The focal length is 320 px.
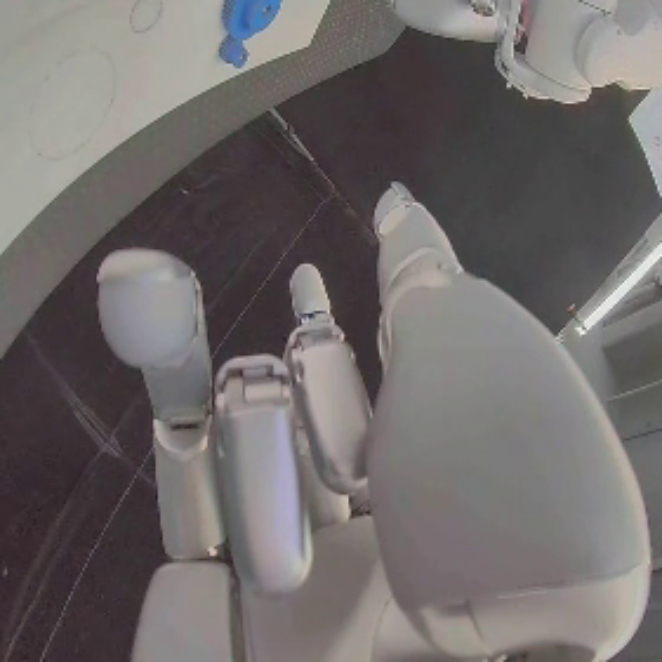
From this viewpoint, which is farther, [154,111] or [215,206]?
[215,206]

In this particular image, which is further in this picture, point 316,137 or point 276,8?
point 316,137

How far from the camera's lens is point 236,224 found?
85.7 cm

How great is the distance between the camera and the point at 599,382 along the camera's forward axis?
204.0 centimetres

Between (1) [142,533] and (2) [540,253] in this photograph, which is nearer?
(1) [142,533]

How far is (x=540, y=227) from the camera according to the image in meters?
0.87

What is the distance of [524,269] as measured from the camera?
931 millimetres

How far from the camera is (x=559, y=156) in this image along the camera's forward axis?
30.26 inches

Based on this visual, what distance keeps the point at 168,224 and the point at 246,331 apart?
298 mm

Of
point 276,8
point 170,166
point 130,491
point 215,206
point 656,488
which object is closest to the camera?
point 276,8

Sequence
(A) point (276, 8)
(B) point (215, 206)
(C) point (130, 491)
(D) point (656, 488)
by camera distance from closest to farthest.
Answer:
(A) point (276, 8) → (C) point (130, 491) → (B) point (215, 206) → (D) point (656, 488)

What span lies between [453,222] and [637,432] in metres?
2.25

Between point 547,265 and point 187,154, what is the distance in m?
1.06

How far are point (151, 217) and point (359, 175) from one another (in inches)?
24.57

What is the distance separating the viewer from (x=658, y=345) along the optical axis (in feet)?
5.37

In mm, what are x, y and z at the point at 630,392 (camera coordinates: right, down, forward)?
(2354, 421, 1761)

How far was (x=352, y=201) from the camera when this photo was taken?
1031mm

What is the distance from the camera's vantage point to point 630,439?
5.477 ft

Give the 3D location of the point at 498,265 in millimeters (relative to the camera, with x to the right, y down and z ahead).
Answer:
(557, -181, 956)

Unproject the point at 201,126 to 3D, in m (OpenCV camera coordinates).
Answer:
(-0.147, -0.173, 0.309)

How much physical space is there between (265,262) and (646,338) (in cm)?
291.0

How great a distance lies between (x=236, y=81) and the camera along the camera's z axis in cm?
30.2

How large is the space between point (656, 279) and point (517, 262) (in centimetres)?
221.6
